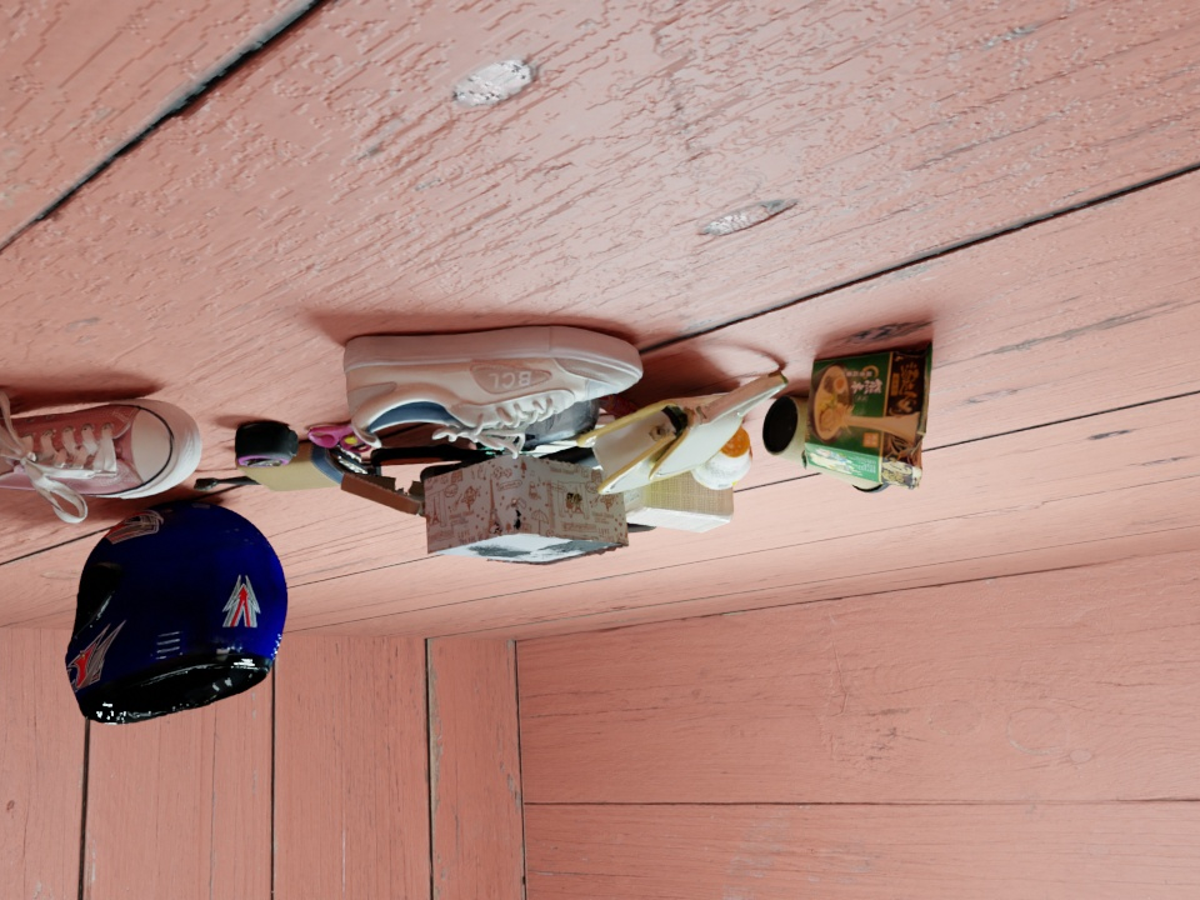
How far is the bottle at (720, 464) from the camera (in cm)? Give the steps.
Opposite edges: (697, 482), (748, 434)
True size across the view ~ 7.5 cm
Size in pixels = sqrt((748 - 697)**2 + (482 - 434)**2) = 70 px
Focal length ~ 1150 px
Depth = focal length * true size / size in pixels = 1150 * 7.5 / 70 = 123.2 cm
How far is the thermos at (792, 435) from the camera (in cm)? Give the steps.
Opposite edges: (779, 396), (867, 492)
True size across the view ~ 13.1 cm
Size in pixels = sqrt((867 - 779)**2 + (492 - 396)**2) = 130 px
Depth = focal length * true size / size in pixels = 1150 * 13.1 / 130 = 115.9 cm
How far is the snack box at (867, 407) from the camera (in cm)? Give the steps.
Opposite edges: (868, 353), (868, 490)
True size across the view ~ 12.4 cm
Size in pixels = 490 - 353 = 137 px
Depth = focal length * true size / size in pixels = 1150 * 12.4 / 137 = 104.1 cm
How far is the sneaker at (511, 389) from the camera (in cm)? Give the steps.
Opposite edges: (347, 394), (642, 378)
True size across the view ~ 23.7 cm
Size in pixels = sqrt((642 - 347)**2 + (394 - 378)**2) = 295 px
Depth = focal length * true size / size in pixels = 1150 * 23.7 / 295 = 92.4 cm
